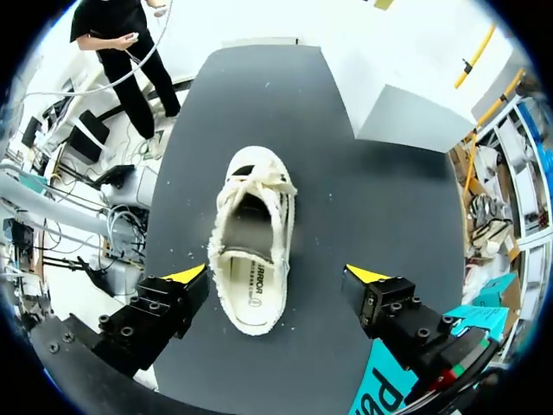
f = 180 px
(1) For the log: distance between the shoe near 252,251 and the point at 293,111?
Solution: 282 millimeters
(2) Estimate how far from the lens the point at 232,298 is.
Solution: 208 millimeters
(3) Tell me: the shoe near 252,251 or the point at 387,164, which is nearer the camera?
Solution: the shoe near 252,251
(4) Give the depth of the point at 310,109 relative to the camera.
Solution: 331 millimeters
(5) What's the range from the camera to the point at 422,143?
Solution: 294 millimeters
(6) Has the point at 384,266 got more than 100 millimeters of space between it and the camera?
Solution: yes
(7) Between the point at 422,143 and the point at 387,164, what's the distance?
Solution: 128 millimeters
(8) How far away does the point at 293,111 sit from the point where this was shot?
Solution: 330 millimeters
